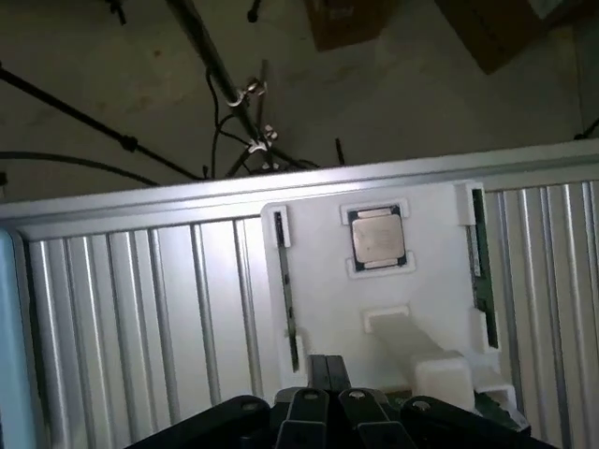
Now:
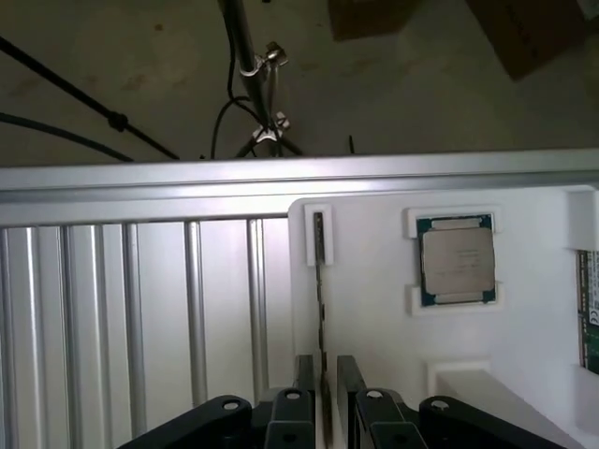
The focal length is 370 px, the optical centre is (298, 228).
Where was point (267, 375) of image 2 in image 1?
[254, 328]
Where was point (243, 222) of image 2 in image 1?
[230, 222]
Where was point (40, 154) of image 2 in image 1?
[61, 176]
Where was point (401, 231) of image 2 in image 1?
[339, 220]
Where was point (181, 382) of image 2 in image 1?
[195, 336]
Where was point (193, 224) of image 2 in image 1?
[196, 226]
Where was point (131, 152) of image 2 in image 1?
[143, 171]
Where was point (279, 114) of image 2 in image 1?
[267, 127]
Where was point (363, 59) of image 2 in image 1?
[345, 66]
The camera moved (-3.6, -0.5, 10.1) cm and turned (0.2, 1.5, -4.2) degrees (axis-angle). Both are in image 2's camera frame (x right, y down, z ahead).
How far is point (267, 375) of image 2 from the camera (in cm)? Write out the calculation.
Same point in image 1: (254, 328)
Lens distortion: small
Corrected for the turn = (254, 328) rotated by (-0.2, -1.5, 4.2) degrees = (237, 326)
Shift in y = 326 - 375 = -49 px
Pixels from centre = 326 - 228 = 98 px
Depth = (focal length * move down - pixels from centre * move ahead) / shift = (370 * (-0.5) - 98 * 10.1) / (-49) = (-185 - 989.8) / (-49) = -1174.8 / (-49) = 24.0 cm
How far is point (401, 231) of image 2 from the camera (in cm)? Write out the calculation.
Same point in image 1: (339, 220)
Lens distortion: small
Corrected for the turn = (339, 220) rotated by (-0.2, -1.5, 4.2) degrees = (330, 224)
Shift in x = 330 - 401 = -71 px
Pixels from centre = 330 - 298 = 32 px
Depth = (focal length * move right - pixels from centre * move ahead) / shift = (370 * (-3.6) - 32 * 10.1) / (-71) = (-1332 - 323.2) / (-71) = -1655.2 / (-71) = 23.3 cm
